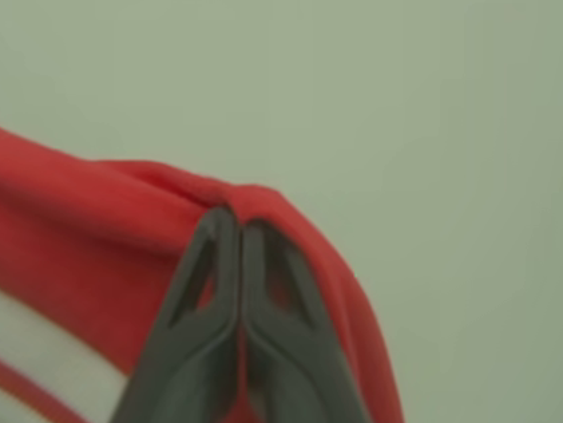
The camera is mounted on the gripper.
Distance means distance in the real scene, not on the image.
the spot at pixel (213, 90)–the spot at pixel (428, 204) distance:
23 centimeters.
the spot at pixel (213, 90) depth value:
60 centimeters.
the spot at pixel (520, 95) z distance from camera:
61 centimeters.
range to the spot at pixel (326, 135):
61 centimeters.
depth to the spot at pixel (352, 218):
62 centimeters.
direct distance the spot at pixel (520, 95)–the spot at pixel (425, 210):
14 centimeters.
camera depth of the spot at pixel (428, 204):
62 centimeters.
